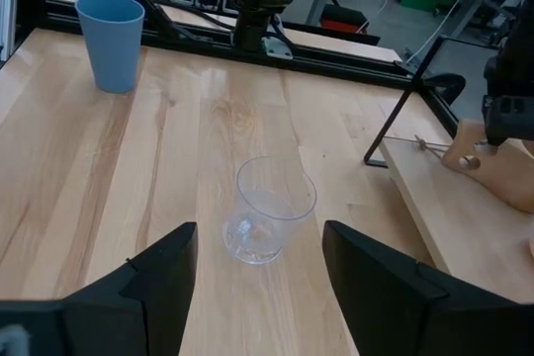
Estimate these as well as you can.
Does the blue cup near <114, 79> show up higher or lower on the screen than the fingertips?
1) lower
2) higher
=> 2
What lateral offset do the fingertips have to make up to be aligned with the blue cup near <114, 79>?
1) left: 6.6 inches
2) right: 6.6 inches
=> 1
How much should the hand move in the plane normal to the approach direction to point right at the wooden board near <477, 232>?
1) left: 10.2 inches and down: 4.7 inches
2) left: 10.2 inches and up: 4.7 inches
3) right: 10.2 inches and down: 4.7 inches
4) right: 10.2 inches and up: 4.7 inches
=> 3
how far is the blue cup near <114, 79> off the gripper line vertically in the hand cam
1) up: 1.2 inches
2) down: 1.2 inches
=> 1
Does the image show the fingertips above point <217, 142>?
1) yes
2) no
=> 2
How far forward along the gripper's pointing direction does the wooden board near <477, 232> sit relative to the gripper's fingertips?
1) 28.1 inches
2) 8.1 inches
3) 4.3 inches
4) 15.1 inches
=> 2
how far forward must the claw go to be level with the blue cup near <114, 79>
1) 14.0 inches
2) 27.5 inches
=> 1
